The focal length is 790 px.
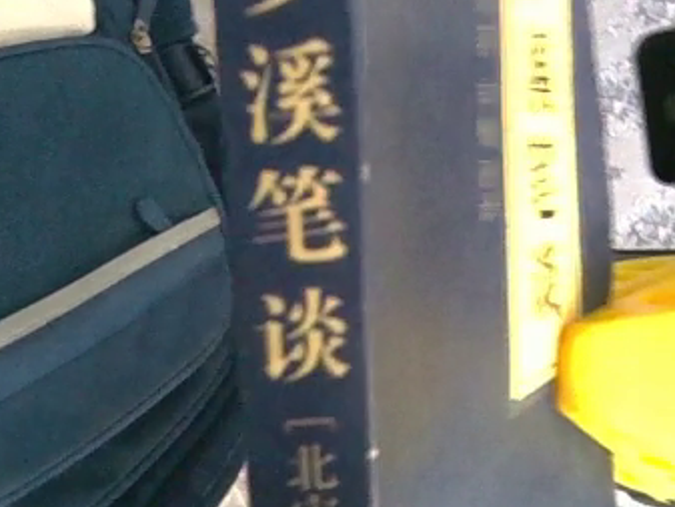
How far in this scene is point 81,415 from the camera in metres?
0.307

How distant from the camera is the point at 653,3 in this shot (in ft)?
2.249

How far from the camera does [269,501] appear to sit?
0.179 feet

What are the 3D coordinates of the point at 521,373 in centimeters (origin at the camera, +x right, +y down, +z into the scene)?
(2.9, 1.9, 12.4)

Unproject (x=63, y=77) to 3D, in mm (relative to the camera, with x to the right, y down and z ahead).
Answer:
(-122, -78, 351)

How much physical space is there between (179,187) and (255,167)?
34.2cm

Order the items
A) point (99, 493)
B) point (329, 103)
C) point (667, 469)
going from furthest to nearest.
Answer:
point (99, 493) → point (667, 469) → point (329, 103)

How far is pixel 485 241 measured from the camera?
0.112 m

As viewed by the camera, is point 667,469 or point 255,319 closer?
point 255,319

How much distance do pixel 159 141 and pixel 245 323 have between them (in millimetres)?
347

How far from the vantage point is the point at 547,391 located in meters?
0.134

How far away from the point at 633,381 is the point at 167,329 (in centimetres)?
25.7

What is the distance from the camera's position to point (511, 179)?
4.64 inches

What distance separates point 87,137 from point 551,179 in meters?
0.268

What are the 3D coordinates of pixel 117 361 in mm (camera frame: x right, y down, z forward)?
(-93, 46, 327)

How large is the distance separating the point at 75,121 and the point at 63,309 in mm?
89

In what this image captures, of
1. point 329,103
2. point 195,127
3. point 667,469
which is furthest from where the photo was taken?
point 195,127

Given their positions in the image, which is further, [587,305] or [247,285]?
[587,305]

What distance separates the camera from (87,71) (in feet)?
1.193

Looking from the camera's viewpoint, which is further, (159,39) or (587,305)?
(159,39)

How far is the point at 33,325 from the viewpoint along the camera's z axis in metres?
0.300

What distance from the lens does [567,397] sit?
136mm

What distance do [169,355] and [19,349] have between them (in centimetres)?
7.6
